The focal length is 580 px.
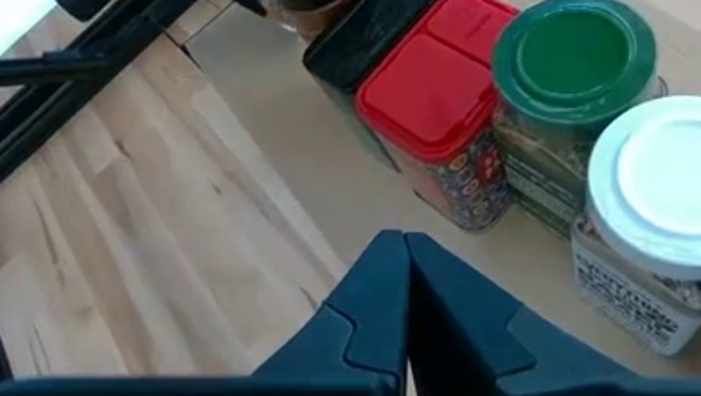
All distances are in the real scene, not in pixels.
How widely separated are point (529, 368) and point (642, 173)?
10.5 centimetres

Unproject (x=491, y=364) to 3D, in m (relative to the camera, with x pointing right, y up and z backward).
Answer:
(0.015, -0.017, -0.062)

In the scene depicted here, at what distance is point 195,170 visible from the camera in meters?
0.54

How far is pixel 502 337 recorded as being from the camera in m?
0.07

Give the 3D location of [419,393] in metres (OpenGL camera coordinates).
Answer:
(0.011, -0.029, -0.091)

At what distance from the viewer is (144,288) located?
505 mm

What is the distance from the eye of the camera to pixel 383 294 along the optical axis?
0.08 m

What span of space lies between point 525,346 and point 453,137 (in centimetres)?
14.2

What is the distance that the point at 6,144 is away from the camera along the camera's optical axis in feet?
2.06

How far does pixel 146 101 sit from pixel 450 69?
0.46 metres

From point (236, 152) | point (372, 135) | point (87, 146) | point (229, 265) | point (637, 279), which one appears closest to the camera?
point (637, 279)

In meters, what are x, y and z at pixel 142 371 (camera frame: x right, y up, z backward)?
(-0.165, -0.138, -0.475)

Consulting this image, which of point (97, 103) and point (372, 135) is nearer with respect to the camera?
point (372, 135)

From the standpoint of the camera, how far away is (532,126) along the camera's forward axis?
0.17 metres

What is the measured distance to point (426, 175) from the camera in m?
0.22

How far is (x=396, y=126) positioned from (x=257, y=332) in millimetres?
287

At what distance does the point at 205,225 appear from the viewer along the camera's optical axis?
0.51 metres

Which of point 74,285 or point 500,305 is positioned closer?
point 500,305

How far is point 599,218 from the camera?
151 mm

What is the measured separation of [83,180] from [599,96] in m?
0.54

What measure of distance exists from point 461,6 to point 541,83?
0.07m

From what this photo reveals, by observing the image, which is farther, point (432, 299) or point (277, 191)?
point (277, 191)

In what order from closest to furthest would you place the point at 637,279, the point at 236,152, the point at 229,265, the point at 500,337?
the point at 500,337, the point at 637,279, the point at 229,265, the point at 236,152
